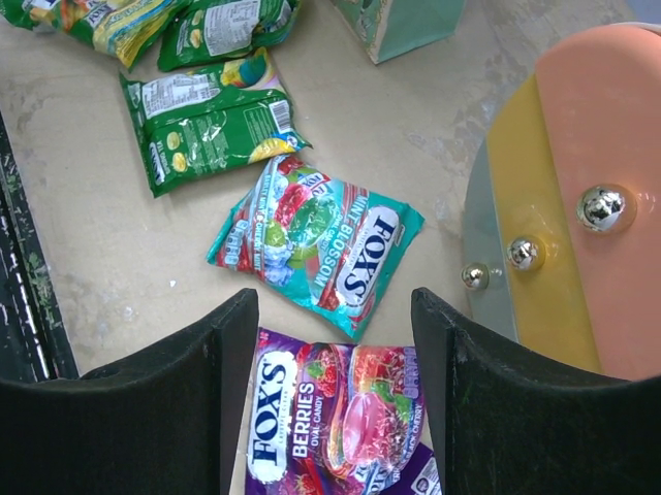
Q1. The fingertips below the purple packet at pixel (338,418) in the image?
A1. No.

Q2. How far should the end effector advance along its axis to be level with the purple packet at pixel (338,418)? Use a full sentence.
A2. Moving straight along its axis, the tool tip reaches the level of the purple packet at pixel (338,418) after 13 millimetres.

